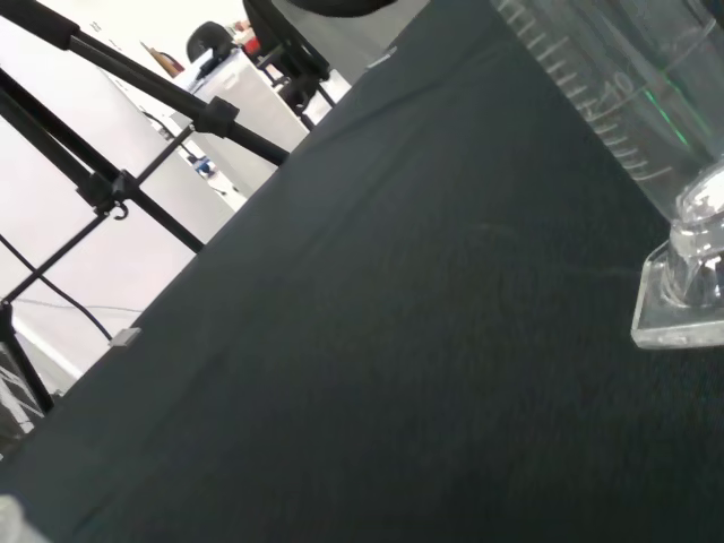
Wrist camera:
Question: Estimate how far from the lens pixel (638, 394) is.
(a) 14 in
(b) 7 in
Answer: (b)

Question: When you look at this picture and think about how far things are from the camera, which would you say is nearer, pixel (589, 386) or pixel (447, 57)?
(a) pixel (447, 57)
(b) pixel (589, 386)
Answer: (b)

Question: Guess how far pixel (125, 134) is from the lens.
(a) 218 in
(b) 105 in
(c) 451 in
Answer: (b)

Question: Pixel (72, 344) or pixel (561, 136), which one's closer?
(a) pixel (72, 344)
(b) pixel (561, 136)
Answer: (b)

